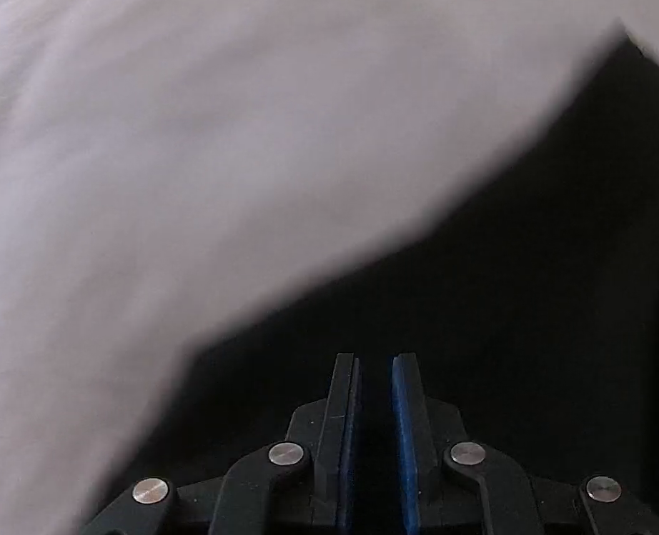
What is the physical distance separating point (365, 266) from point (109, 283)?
0.409 ft

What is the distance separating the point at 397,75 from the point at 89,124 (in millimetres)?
214

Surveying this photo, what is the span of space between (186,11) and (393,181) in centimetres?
26.9

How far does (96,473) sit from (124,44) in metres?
0.323

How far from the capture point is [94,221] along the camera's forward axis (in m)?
0.215

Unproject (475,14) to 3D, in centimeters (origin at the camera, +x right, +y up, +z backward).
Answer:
(12.7, 23.1, -33.6)

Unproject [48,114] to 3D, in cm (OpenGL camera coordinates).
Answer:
(-21.4, 11.1, -26.6)

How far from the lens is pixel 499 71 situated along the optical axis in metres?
0.287

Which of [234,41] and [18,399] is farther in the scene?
[234,41]

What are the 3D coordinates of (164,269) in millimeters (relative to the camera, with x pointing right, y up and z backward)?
(-79, -1, -201)

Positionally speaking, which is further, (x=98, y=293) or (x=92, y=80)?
(x=92, y=80)

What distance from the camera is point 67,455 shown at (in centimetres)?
15.3

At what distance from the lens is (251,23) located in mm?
316

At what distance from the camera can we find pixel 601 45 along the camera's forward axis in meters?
0.328

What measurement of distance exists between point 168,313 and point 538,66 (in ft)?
1.044

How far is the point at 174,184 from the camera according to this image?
22.8cm

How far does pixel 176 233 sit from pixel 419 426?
16.6 cm

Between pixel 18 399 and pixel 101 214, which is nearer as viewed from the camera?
pixel 18 399

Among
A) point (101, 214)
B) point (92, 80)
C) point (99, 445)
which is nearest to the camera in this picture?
point (99, 445)

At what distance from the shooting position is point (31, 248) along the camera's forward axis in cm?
20.7

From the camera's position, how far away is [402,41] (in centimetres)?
30.2

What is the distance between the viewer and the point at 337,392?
9.9 cm

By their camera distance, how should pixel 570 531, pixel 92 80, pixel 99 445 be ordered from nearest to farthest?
1. pixel 570 531
2. pixel 99 445
3. pixel 92 80
